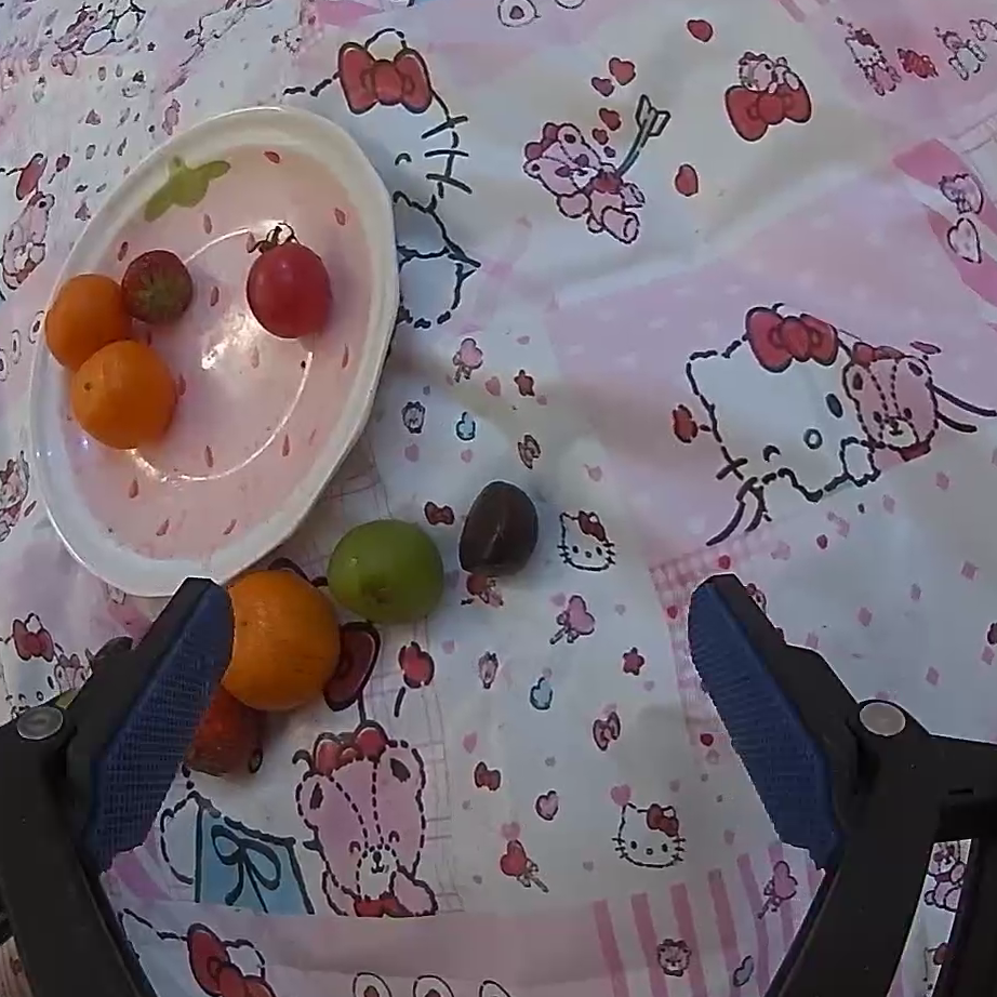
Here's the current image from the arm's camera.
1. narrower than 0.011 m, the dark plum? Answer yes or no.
No.
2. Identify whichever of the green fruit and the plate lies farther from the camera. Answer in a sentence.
The plate sits farther back.
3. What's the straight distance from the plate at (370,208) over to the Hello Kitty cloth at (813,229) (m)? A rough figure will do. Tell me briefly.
Straight line: 0.14 m.
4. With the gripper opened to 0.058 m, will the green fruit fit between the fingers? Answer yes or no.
Yes.
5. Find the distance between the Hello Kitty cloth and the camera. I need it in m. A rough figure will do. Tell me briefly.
Approximately 0.16 m.
